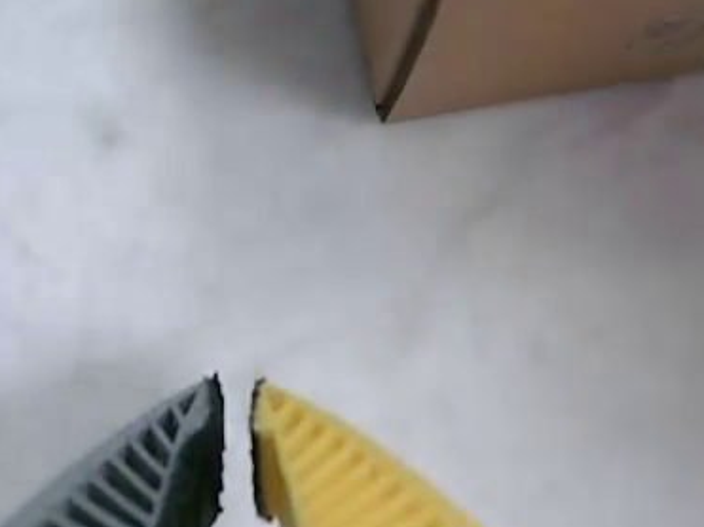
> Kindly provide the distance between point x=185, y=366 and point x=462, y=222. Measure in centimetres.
5.6
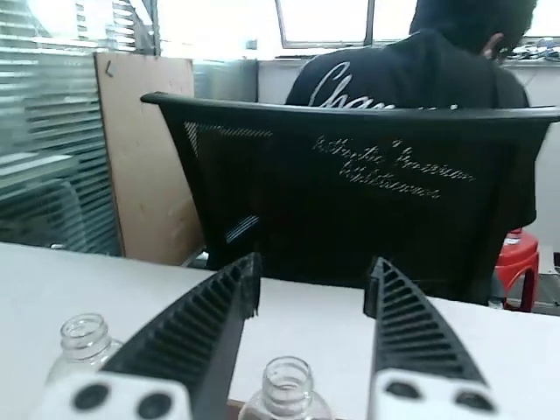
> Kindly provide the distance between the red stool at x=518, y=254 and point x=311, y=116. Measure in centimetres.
104.9
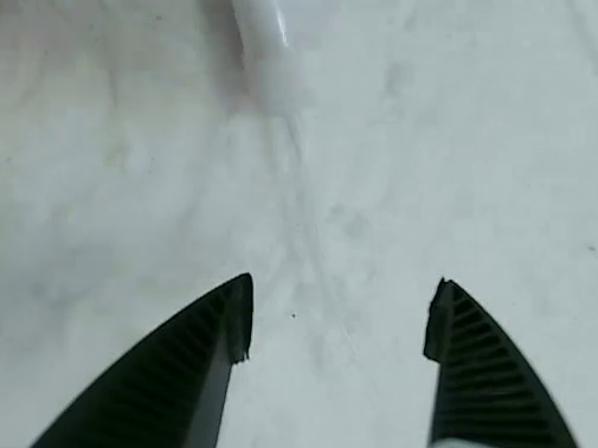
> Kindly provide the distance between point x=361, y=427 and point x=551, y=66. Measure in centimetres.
15.9
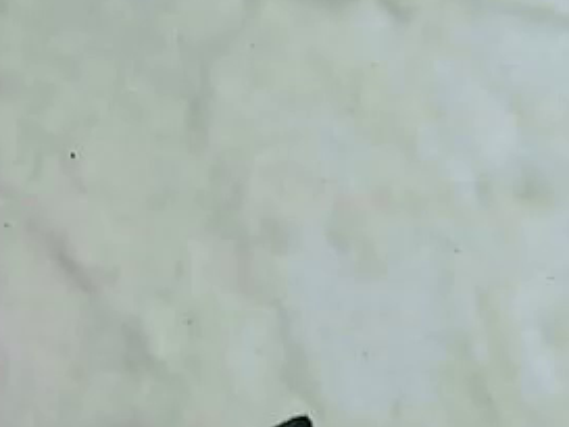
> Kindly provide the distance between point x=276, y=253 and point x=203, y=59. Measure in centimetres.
5.0
